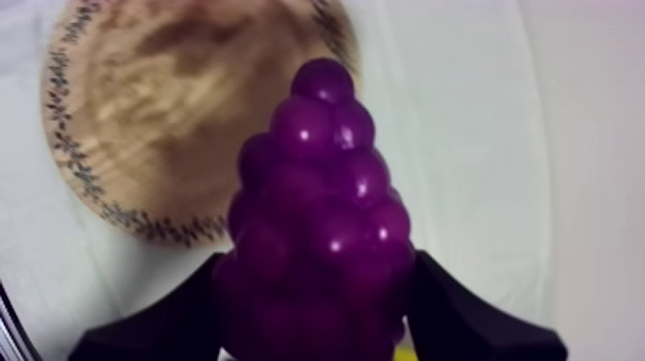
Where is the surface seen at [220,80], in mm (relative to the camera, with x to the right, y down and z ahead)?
(-101, -91, 315)

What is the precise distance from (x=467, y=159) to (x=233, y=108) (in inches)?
10.04

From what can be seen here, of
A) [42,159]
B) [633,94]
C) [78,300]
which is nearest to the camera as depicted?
[42,159]

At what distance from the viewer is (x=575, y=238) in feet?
1.438

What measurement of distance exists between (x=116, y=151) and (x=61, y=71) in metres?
0.096

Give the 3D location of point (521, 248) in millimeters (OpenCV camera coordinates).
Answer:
(249, 87, 444)

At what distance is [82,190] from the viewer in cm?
28.3

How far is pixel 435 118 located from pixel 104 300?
38.9 cm

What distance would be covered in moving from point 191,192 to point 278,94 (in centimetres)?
11.8

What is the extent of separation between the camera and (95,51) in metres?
0.274

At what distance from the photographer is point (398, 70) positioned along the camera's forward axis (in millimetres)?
361

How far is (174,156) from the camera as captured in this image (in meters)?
0.311

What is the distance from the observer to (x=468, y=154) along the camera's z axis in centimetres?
39.8

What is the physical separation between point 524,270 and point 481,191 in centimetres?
14.7

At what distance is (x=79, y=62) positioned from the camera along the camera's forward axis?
0.270 metres

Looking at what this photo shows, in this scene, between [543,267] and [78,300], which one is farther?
[543,267]

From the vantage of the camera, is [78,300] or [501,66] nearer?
[78,300]

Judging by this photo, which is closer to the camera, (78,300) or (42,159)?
(42,159)

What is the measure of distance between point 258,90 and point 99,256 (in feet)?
0.721

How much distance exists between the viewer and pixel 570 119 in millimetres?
405

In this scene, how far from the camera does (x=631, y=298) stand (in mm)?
365

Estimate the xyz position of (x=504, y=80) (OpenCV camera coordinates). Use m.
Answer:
(0.204, -0.122, 0.400)

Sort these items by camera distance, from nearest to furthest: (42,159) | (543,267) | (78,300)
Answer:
(42,159), (78,300), (543,267)
